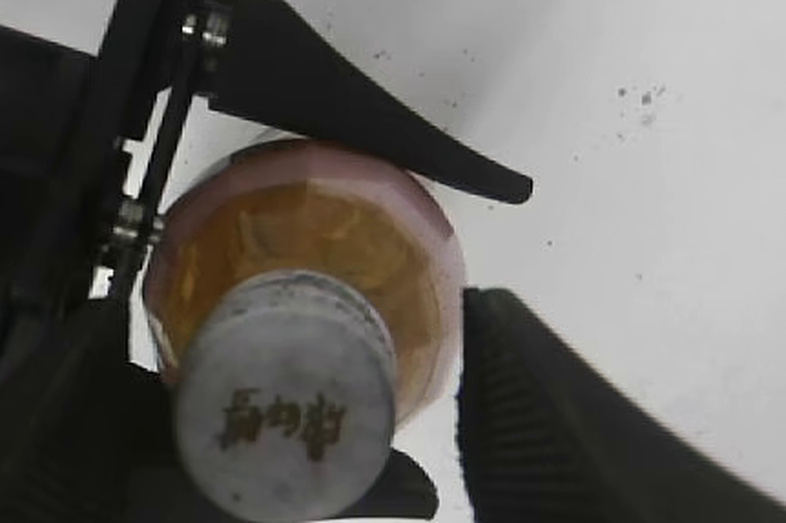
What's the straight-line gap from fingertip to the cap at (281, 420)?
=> roughly 0.8 centimeters
